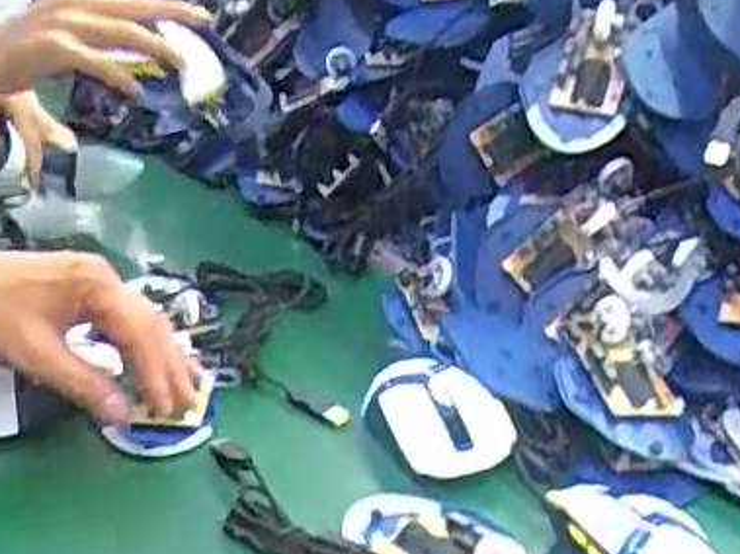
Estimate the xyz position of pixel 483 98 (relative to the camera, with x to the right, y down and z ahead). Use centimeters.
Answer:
(8.6, -13.6, 88.1)

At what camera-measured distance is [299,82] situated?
1.174 meters

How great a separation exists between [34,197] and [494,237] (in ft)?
1.619

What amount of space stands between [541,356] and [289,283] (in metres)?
0.225

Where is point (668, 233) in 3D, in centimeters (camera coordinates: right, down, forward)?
(20.7, -3.1, 81.4)

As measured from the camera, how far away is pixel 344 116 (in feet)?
3.483

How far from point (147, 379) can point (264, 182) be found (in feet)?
1.714

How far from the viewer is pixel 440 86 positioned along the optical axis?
1.035m

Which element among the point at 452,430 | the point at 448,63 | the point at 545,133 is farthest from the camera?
the point at 448,63

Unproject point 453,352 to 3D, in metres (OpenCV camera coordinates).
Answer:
(0.055, 0.050, 0.773)

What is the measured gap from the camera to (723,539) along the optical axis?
62.7 cm

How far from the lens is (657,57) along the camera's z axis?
860 mm

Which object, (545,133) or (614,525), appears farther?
(545,133)

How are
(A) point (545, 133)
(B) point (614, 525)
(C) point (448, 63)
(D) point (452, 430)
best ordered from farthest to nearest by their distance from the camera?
(C) point (448, 63), (A) point (545, 133), (D) point (452, 430), (B) point (614, 525)

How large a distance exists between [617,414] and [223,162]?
672 mm

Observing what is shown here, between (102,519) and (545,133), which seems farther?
(545,133)

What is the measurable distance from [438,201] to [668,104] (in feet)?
0.693

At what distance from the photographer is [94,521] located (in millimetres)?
702

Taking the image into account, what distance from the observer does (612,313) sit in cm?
73.3

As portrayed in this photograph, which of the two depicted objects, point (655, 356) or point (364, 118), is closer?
point (655, 356)

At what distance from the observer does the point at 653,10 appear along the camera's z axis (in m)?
0.889

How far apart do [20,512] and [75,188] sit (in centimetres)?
40.6

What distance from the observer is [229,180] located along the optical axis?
1.181m
